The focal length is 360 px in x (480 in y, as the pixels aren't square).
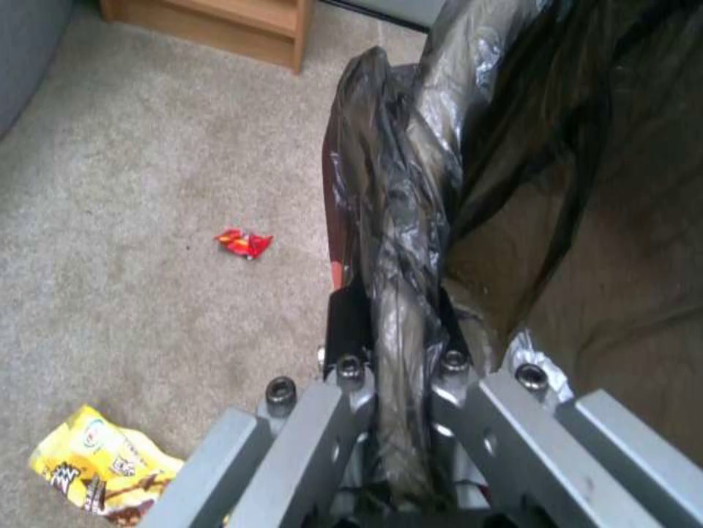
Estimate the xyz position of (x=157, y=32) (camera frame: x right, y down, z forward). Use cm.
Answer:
(-40.5, -37.3, 75.4)

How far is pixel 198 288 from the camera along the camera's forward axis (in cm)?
48.6

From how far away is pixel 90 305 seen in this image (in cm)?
44.4

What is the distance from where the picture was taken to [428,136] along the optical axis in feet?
0.401

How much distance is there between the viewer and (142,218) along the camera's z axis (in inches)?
20.53

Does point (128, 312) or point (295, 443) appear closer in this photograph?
point (295, 443)

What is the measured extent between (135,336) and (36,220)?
201 millimetres

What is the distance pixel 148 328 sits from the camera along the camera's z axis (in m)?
0.445

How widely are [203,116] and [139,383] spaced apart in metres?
0.396

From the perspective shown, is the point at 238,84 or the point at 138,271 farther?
the point at 238,84

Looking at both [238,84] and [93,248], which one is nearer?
[93,248]

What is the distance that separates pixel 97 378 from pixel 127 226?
17.6 cm

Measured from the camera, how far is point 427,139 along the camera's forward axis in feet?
0.400

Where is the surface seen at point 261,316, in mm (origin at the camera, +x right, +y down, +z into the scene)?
(-118, 50, 486)

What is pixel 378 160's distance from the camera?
0.414 ft

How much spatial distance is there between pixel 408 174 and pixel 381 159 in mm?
12

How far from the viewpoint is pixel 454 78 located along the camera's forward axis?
0.412ft

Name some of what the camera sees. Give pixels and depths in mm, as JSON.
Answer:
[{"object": "small red wrapper", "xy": [244, 242], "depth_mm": 520}, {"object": "yellow wrapper", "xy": [102, 467], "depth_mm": 356}]
